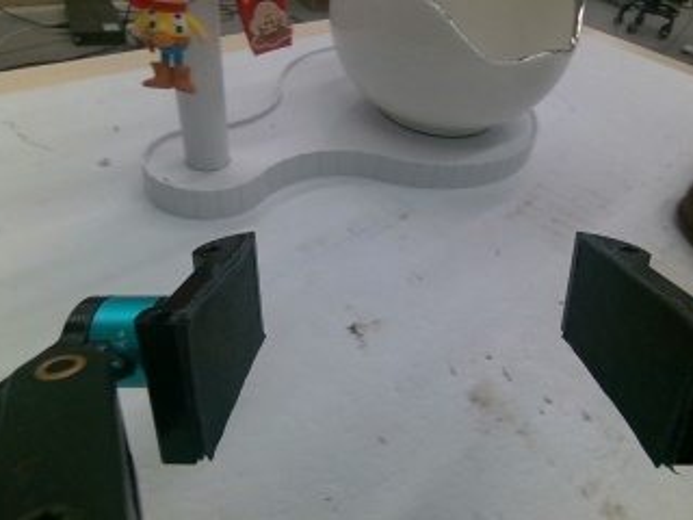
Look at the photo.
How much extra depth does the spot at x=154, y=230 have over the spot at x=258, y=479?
0.071m
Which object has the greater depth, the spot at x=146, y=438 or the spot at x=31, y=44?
The spot at x=31, y=44
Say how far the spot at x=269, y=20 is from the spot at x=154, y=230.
0.099m
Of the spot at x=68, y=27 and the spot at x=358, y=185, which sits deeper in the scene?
The spot at x=68, y=27
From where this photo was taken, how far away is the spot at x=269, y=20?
0.181m
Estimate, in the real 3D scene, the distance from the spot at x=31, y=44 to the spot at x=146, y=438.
1.995m
